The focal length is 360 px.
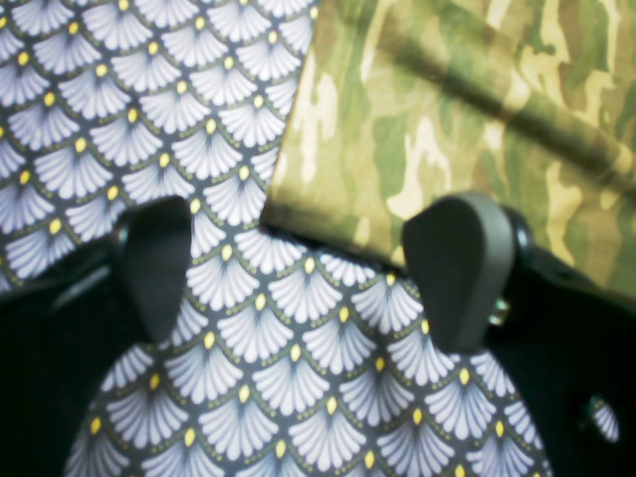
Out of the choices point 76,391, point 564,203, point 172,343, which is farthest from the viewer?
point 564,203

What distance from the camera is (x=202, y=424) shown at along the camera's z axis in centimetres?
15.1

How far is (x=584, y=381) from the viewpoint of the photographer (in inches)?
2.45

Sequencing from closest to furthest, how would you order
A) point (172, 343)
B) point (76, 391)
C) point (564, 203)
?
point (76, 391) < point (172, 343) < point (564, 203)

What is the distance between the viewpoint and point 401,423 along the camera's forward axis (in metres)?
0.161

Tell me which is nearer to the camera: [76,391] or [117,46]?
[76,391]

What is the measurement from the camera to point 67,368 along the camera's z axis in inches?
2.52

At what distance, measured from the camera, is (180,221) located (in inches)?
3.76

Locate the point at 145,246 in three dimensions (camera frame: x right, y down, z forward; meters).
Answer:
(-0.038, 0.002, 0.079)

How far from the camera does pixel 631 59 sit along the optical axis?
0.716 ft

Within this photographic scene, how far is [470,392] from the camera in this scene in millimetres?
167

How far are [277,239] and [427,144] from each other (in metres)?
0.092

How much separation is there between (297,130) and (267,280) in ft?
0.245

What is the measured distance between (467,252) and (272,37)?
0.179 metres

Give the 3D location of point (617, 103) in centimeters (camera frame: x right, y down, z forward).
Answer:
(17.2, -7.8, 21.0)

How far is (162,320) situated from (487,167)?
17.3 cm

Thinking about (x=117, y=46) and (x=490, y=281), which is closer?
(x=490, y=281)

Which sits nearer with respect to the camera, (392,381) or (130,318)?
(130,318)

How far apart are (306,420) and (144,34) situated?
0.213 meters

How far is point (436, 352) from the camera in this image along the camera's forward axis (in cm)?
17.1

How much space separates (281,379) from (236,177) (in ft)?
0.325

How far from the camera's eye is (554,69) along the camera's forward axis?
21.0 centimetres

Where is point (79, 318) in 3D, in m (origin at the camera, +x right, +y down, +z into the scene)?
(-0.044, 0.015, 0.065)
